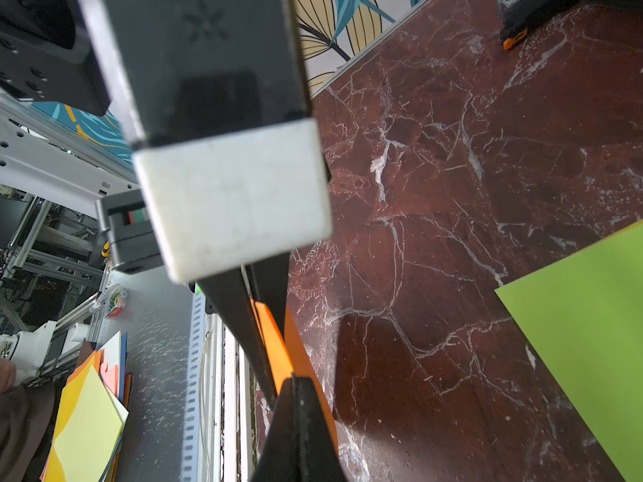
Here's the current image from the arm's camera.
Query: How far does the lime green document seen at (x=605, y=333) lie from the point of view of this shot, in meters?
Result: About 0.216 m
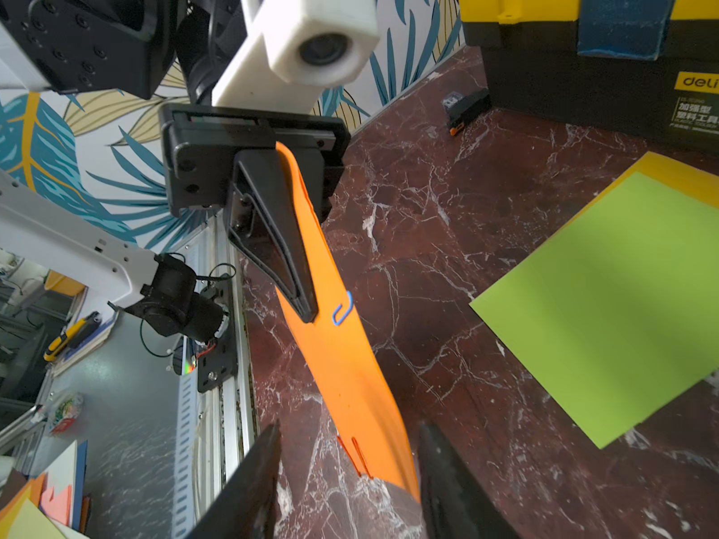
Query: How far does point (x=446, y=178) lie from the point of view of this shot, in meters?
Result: About 0.440 m
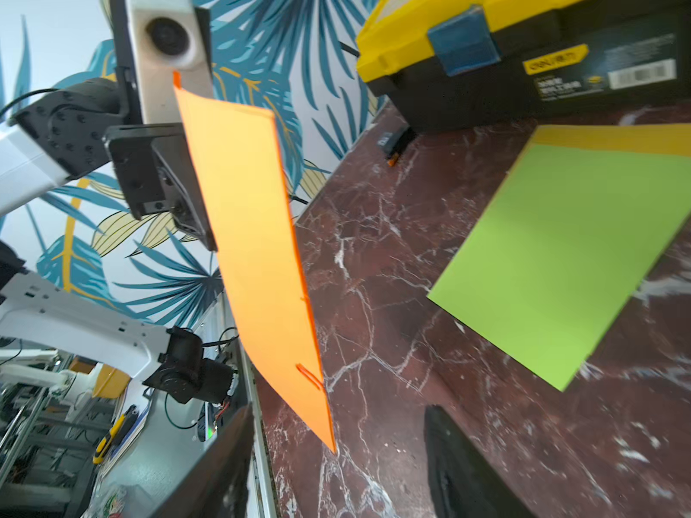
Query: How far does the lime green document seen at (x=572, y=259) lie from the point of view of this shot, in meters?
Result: About 0.270 m
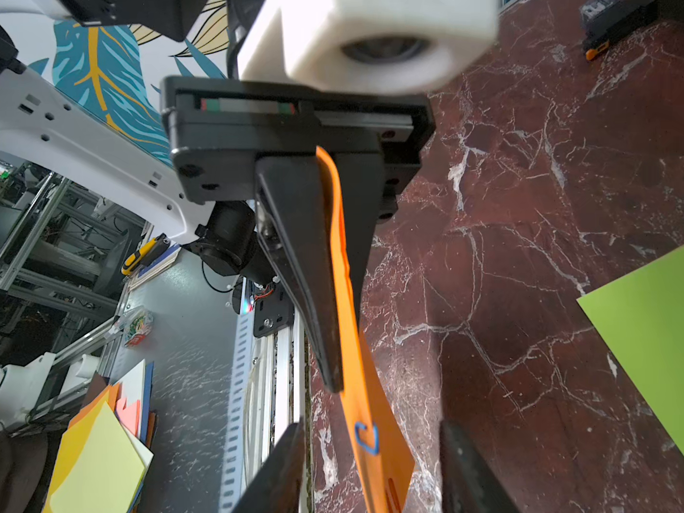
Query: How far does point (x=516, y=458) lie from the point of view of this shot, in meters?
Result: About 0.247 m
